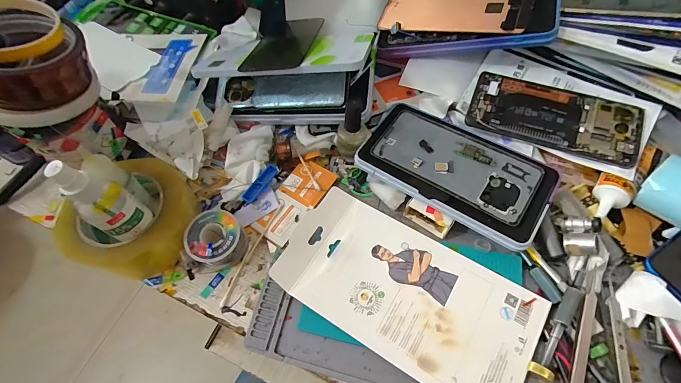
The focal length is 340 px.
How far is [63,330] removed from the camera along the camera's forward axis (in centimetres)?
102.4

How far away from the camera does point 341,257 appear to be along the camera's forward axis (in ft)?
1.108

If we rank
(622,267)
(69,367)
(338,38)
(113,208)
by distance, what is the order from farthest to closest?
(69,367), (338,38), (622,267), (113,208)

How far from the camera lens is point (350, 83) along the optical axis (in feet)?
1.284

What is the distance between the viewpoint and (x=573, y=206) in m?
0.341

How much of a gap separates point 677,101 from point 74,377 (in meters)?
1.446

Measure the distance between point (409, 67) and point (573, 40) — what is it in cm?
16.6

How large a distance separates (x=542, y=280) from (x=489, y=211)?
7.6 cm

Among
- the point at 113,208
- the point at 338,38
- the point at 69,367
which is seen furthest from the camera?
the point at 69,367

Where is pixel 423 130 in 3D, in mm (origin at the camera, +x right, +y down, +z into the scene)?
(92, -67, 380)

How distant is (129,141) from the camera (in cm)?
40.0

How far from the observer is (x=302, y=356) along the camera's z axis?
1.004 feet

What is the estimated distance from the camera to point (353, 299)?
0.314 meters

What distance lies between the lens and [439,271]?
32.6 centimetres

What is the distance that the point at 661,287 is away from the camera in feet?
0.943

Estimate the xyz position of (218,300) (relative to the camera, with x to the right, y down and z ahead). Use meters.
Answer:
(-0.119, 0.106, 0.333)

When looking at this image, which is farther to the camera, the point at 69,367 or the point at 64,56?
the point at 69,367

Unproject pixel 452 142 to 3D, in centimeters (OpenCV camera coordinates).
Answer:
(12.0, -5.2, 36.7)

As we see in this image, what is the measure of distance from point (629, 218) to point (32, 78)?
22.70 inches

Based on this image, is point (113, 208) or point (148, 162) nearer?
point (113, 208)

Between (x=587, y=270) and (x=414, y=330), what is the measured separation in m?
0.167

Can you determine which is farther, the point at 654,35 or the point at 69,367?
the point at 69,367

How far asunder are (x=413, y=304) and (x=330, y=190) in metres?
0.141
